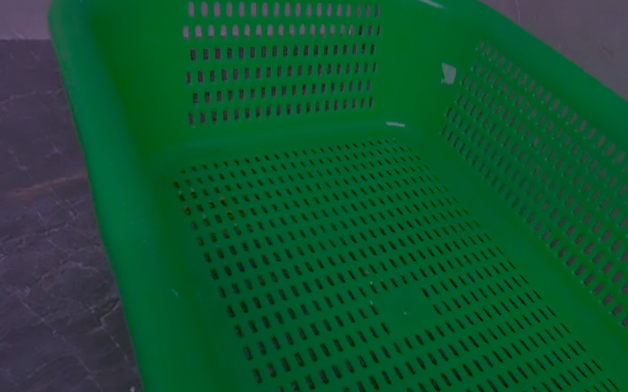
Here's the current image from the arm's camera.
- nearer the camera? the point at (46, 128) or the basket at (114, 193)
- the basket at (114, 193)
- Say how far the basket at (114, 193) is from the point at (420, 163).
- 9.4 inches
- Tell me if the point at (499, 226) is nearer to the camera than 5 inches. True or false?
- false
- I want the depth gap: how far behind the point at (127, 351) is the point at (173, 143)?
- 3.6 inches
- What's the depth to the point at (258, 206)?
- 12.4 inches
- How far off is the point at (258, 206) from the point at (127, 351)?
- 4.0 inches
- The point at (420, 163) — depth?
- 14.4 inches
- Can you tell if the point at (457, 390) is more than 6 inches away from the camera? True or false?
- true
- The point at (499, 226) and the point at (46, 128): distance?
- 11.1 inches
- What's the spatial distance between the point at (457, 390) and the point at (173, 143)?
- 8.3 inches
